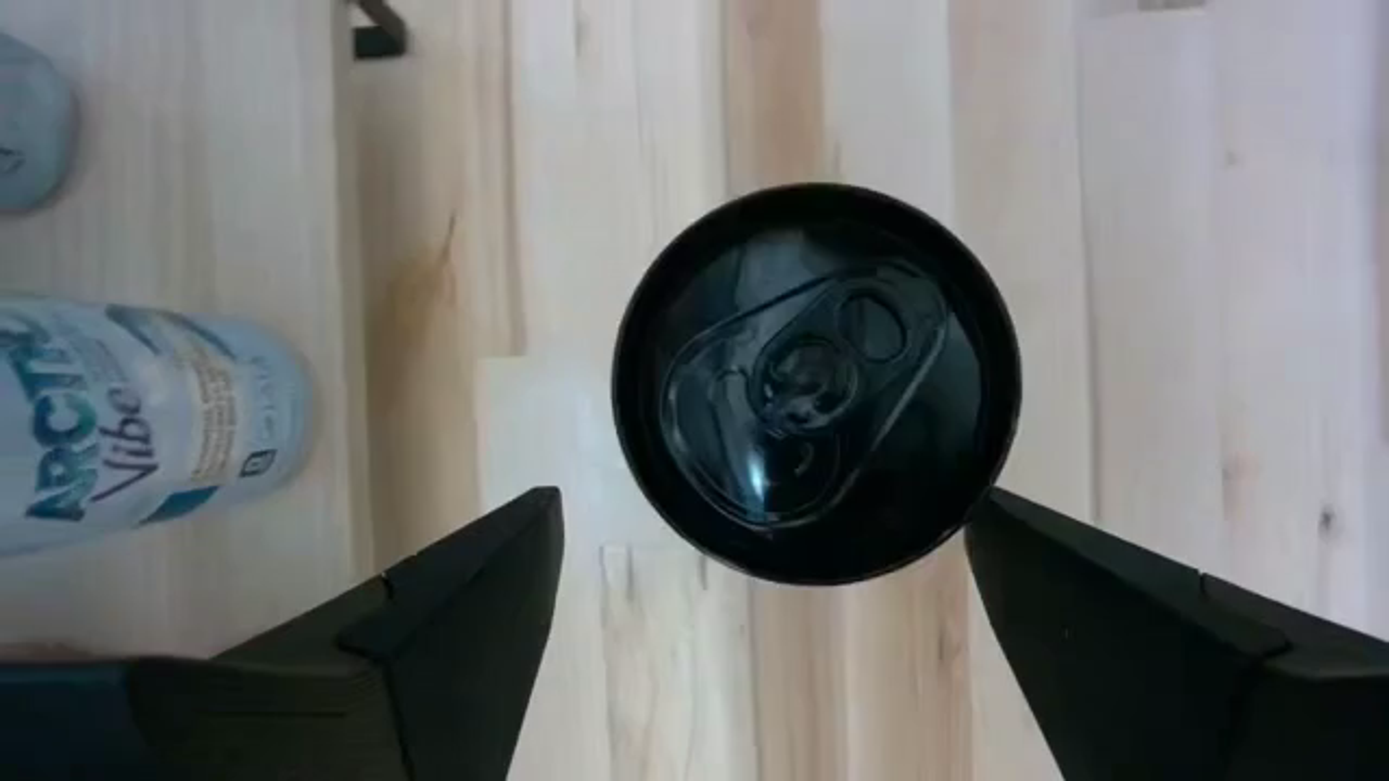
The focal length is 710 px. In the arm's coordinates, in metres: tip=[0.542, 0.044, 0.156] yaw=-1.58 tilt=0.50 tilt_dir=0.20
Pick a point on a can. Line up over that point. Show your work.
Can: pixel (819, 385)
Where the gripper would land: (765, 519)
Error right in the picture: about 0.008 m
Error up in the picture: about 0.018 m
Picture right, in the arm's axes = (cos(yaw), sin(yaw)) = (cos(-1.58), sin(-1.58)) = (-0.009, -1.000)
Picture up, in the arm's axes = (-sin(yaw), cos(yaw)) = (1.000, -0.009)
Move = error right * picture right + error up * picture up = 0.008 * (-0.009, -1.000) + 0.018 * (1.000, -0.009) = (0.018, -0.008) m
New position = tip + move = (0.542, 0.044) + (0.018, -0.008) = (0.560, 0.036) m
Length of the move = sqrt(0.018^2 + (-0.008)^2) = 0.01970 m
Lined up already (within 0.02 m)? 0.01970 < 0.02, so yes
